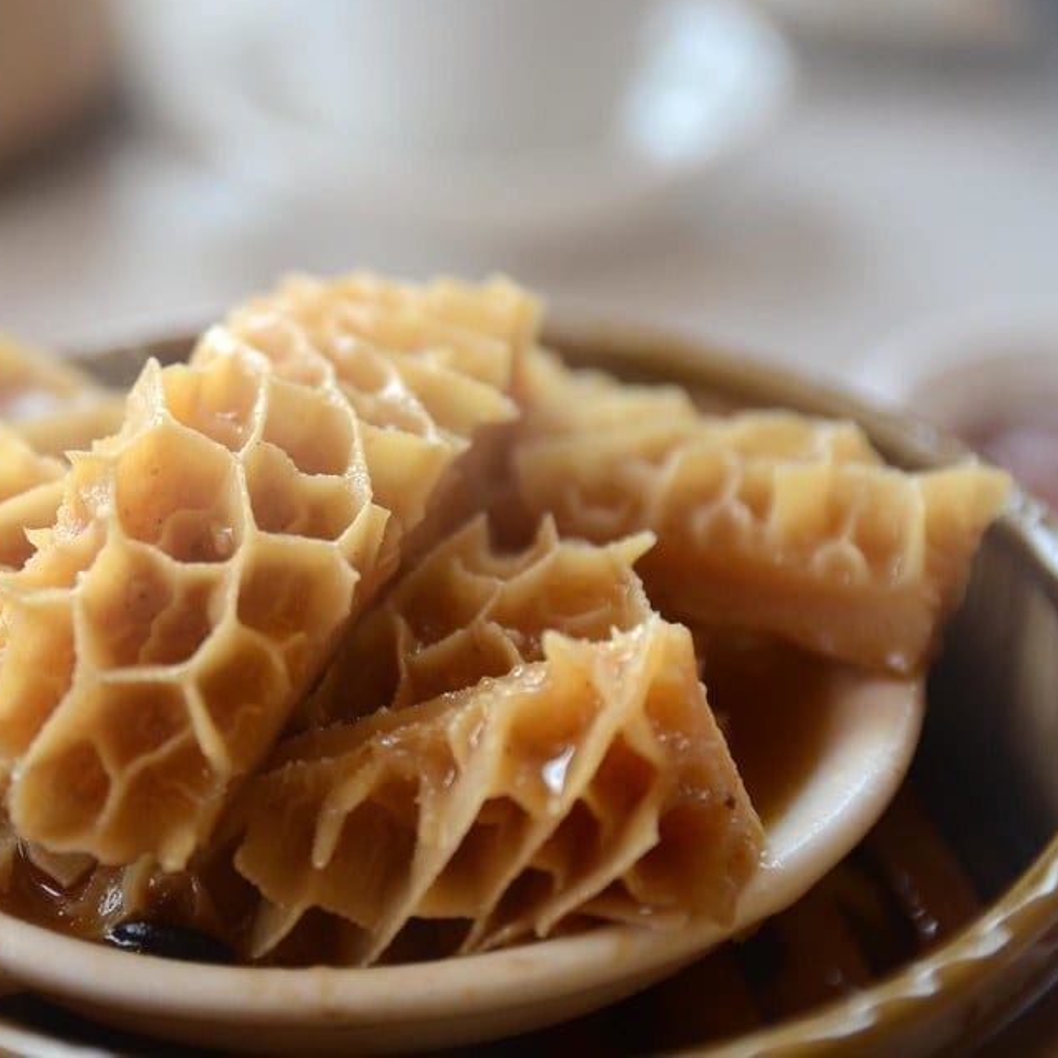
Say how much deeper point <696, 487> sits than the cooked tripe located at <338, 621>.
Something like 34 mm.
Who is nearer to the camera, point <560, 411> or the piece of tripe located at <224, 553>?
The piece of tripe located at <224, 553> is the nearer one.
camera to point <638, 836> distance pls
I'd say 216 mm.
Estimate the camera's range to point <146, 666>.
219 mm from the camera.
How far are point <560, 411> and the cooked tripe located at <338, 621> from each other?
Approximately 53 mm.
